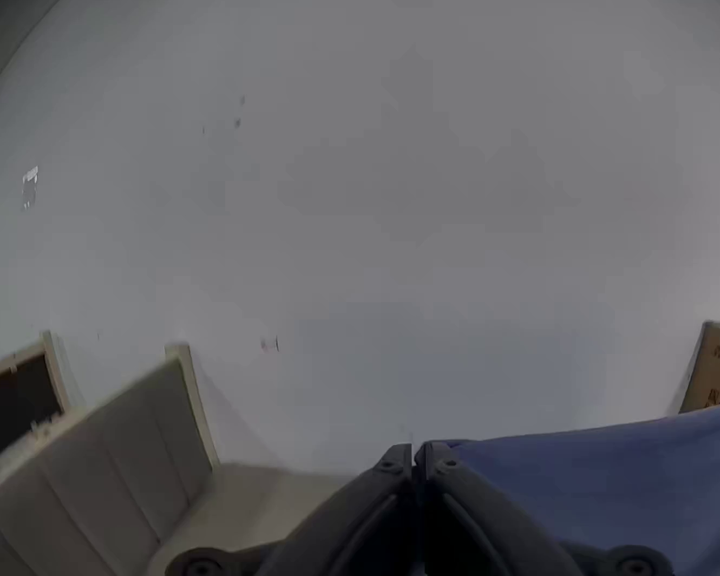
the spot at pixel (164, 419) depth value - 64 cm
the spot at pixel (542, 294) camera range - 61 cm
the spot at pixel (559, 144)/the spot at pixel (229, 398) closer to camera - the spot at pixel (559, 144)
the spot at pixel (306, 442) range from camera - 77 cm
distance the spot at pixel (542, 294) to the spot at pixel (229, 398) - 85 cm
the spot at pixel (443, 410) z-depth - 69 cm
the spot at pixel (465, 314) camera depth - 65 cm
